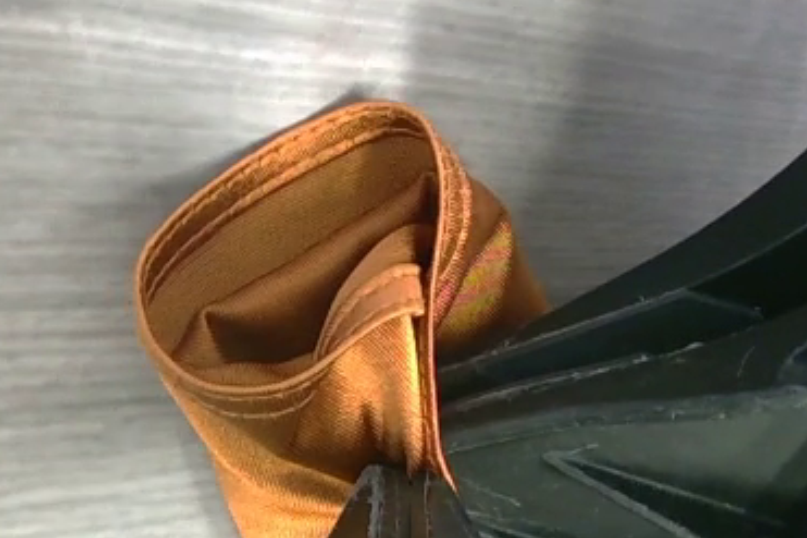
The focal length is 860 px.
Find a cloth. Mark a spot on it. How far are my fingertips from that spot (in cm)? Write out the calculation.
Where the fingertips would meet: at (407, 490), depth: about 14.9 cm
Cloth: at (305, 292), depth: about 15.1 cm
Forward = object depth - fingertip depth = 15.1 - 14.9 = 0.2 cm
Right of the fingertips: about -1.8 cm
Down from the fingertips: about -3.5 cm
Total distance = sqrt(forward^2 + right^2 + down^2) = sqrt(0.2^2 + (-1.8)^2 + (-3.5)^2) = 3.9 cm
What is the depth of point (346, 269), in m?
0.152
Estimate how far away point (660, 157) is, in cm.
18.4
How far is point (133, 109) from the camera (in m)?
0.133
